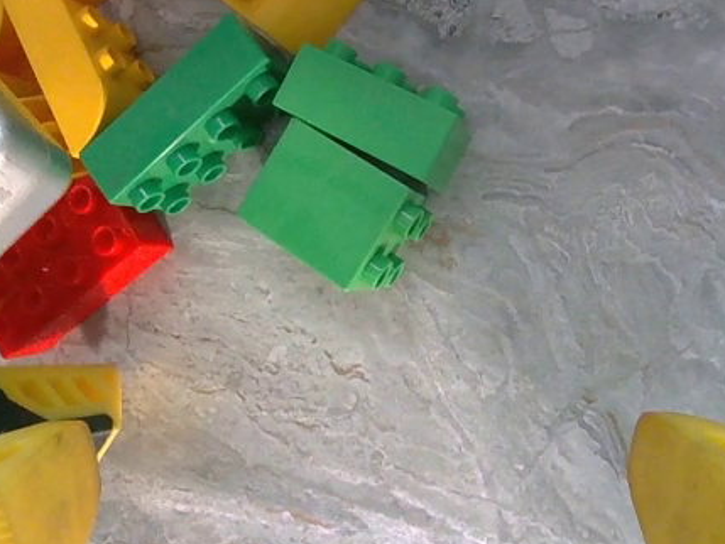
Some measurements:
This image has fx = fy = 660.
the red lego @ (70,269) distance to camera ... 21.0 cm
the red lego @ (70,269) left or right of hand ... left
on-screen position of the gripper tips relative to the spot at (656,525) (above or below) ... above
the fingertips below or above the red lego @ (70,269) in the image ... below
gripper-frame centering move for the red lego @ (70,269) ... left by 9.2 cm, then down by 3.8 cm
